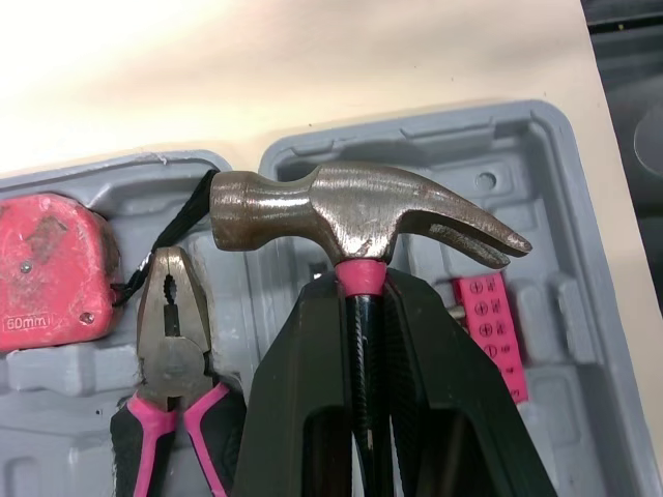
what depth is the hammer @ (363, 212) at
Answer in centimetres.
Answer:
From the lens, the hammer @ (363, 212) is about 9.3 centimetres away.
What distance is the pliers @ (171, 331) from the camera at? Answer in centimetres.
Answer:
The pliers @ (171, 331) has a depth from the camera of 15.0 centimetres.
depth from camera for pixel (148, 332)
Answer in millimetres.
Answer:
The camera sees pixel (148, 332) at a depth of 150 millimetres.
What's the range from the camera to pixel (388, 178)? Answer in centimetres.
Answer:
Seen from the camera, pixel (388, 178) lies at a depth of 9.5 centimetres.
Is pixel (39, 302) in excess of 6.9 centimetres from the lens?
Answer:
yes
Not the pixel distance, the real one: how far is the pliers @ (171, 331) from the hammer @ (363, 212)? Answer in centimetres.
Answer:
A string stretched from the pliers @ (171, 331) to the hammer @ (363, 212) would measure 9.6 centimetres.
